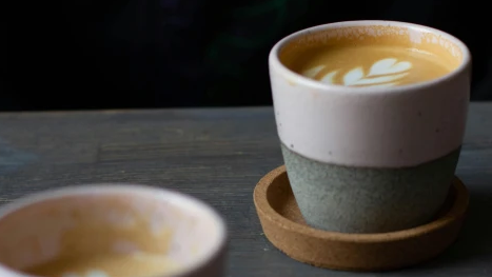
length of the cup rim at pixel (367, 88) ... 8.7 cm.
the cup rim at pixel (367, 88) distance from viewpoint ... 70.7 cm.
